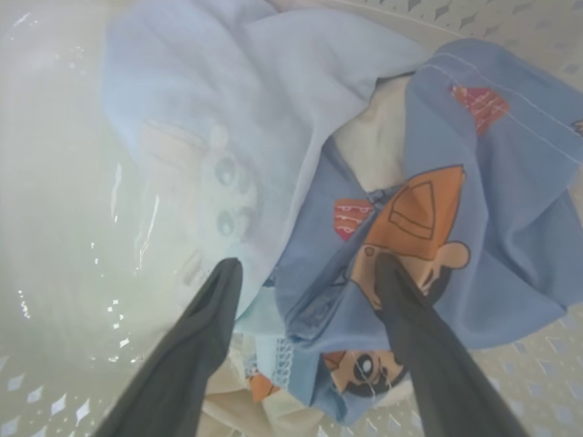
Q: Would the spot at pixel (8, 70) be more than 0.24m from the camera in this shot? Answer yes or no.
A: no
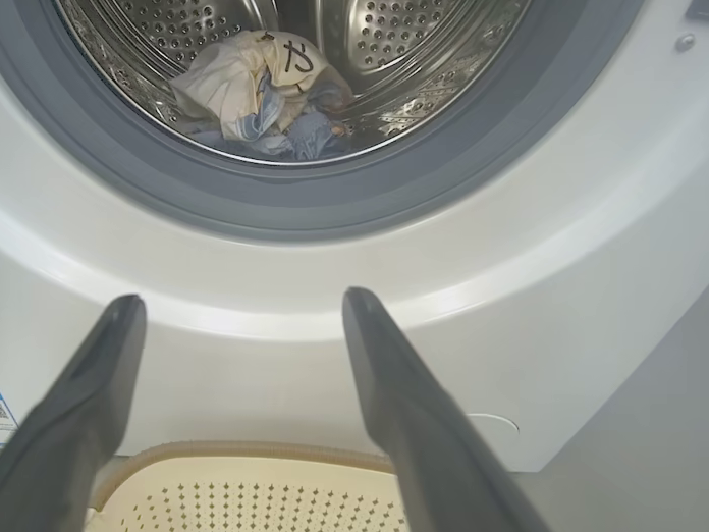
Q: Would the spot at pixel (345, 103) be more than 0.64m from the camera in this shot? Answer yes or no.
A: no
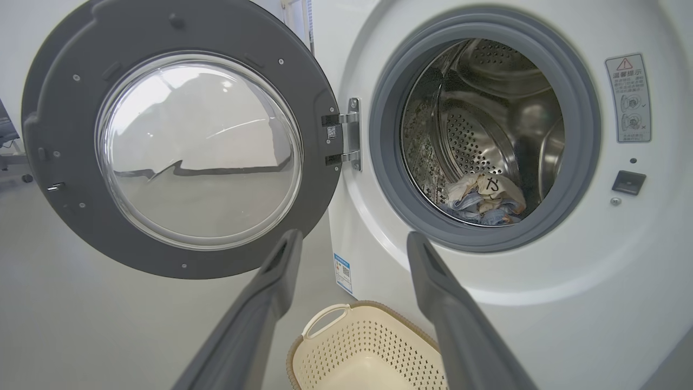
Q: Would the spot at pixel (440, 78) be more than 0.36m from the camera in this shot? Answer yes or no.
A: yes
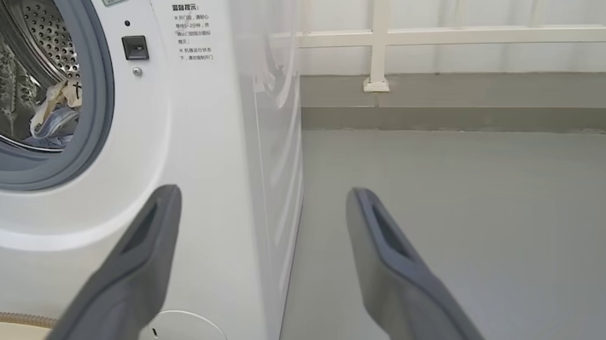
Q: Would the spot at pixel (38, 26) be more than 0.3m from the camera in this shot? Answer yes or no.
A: yes
